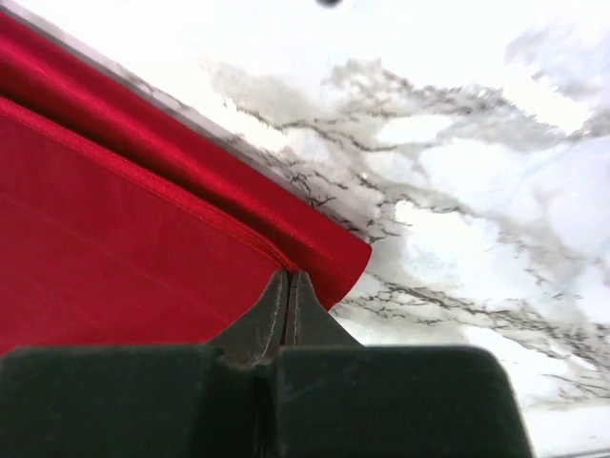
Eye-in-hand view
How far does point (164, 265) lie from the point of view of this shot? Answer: 20.1 centimeters
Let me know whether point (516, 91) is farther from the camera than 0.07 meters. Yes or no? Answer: yes
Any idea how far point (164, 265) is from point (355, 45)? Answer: 14.4 centimeters
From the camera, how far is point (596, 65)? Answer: 12.8 centimeters
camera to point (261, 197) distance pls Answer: 16.6 centimeters
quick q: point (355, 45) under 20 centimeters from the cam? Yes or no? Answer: yes
